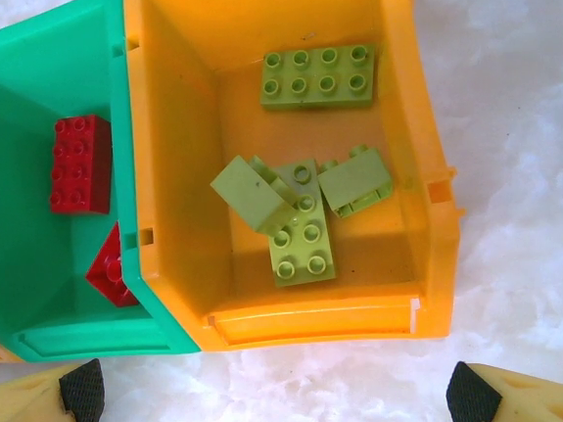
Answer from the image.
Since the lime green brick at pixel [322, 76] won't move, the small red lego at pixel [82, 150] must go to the right in the image to meet it.
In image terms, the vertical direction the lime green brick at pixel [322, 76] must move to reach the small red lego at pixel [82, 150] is down.
